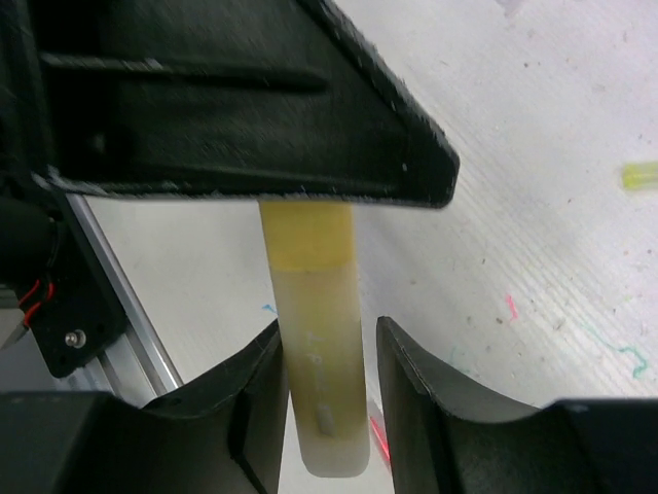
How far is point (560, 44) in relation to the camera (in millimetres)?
223

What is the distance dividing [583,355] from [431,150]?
7.01 inches

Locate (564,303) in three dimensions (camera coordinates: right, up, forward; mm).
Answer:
(119, -26, 209)

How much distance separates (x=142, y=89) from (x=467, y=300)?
0.19 metres

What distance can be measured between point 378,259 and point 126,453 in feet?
0.68

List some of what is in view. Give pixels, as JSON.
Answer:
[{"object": "pale yellow pen", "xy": [319, 360]}]

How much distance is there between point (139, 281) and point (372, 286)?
0.17 m

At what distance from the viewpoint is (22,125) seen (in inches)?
2.66

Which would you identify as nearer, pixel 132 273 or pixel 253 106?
pixel 253 106

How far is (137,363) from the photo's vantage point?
0.923 ft

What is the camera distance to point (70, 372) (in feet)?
0.95

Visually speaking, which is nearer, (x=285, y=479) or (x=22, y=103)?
(x=22, y=103)

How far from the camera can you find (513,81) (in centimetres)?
22.9

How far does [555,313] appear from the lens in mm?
210

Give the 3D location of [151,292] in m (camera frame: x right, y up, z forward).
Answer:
(-0.132, -0.028, 0.286)

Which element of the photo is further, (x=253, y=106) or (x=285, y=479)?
(x=285, y=479)

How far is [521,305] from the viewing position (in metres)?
0.21

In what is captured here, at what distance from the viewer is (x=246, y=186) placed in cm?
8.0
